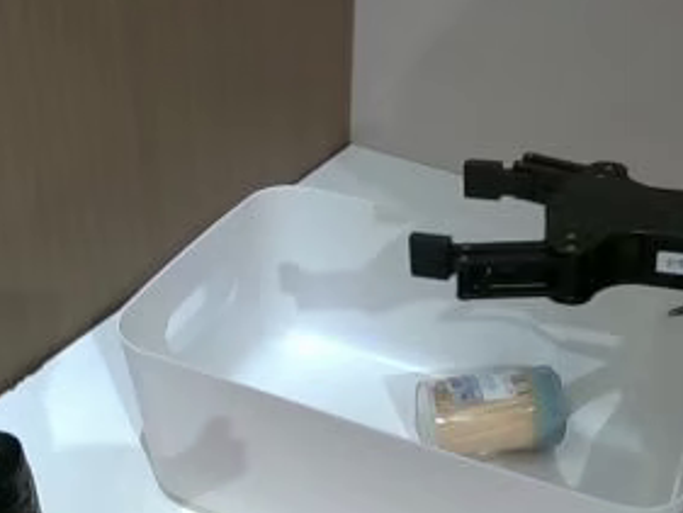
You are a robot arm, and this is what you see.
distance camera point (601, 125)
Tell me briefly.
32 inches, roughly.
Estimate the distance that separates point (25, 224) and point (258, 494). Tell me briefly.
Close to 9 inches.
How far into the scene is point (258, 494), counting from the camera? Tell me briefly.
Somewhere near 20 inches.
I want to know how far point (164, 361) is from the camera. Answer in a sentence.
The depth is 19 inches.
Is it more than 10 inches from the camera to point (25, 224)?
Yep
